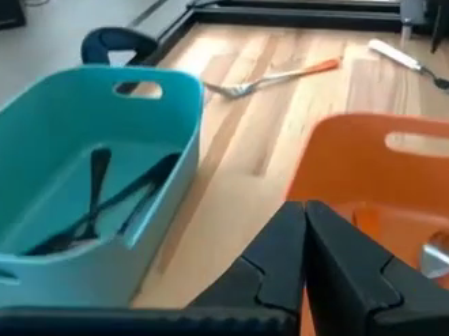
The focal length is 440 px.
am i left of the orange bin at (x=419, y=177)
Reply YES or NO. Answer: YES
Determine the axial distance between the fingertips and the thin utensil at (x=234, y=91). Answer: Roughly 39.3 centimeters ahead of the tips.
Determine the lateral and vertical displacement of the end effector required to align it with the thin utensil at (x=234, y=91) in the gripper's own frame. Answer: Shift 4.8 centimeters left and 5.8 centimeters down.
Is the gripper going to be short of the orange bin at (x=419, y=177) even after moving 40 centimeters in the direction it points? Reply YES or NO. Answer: NO
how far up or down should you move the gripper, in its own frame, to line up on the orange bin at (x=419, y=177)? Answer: Go 7.5 centimeters down.
